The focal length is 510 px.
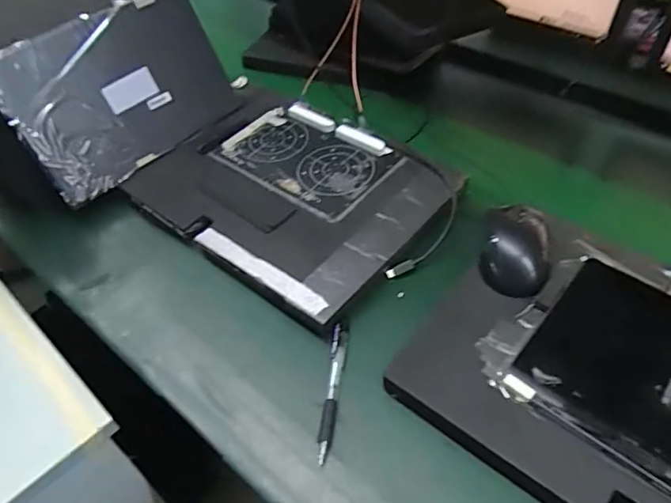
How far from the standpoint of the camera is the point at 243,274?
20.16 inches

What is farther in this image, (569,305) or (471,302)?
(569,305)

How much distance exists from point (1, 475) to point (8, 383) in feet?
0.367

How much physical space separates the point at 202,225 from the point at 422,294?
24.3 cm

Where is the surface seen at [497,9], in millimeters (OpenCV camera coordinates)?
(205, -306, 649)

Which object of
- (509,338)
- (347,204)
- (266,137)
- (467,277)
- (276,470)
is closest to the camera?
(276,470)

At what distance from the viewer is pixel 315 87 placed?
29.53 inches

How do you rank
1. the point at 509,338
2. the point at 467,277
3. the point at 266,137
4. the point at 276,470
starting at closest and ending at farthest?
1. the point at 276,470
2. the point at 509,338
3. the point at 467,277
4. the point at 266,137

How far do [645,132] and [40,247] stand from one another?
0.801m

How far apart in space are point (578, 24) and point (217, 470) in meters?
0.990

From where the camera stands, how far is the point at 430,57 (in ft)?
2.554

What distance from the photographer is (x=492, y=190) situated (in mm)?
649

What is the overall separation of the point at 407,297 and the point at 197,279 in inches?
8.73

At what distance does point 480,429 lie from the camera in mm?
393

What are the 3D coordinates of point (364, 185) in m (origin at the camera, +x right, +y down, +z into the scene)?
(0.033, -0.074, 0.577)

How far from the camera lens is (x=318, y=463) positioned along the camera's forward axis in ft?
1.332

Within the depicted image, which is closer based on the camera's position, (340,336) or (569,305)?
(340,336)

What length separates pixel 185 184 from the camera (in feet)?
1.905

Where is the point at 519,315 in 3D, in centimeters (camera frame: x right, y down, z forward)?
(16.5, 5.7, 46.1)

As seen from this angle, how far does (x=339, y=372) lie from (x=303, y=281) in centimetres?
9.4

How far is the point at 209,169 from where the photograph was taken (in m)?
0.595

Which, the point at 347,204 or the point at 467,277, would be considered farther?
the point at 347,204

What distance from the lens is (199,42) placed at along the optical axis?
0.626 m
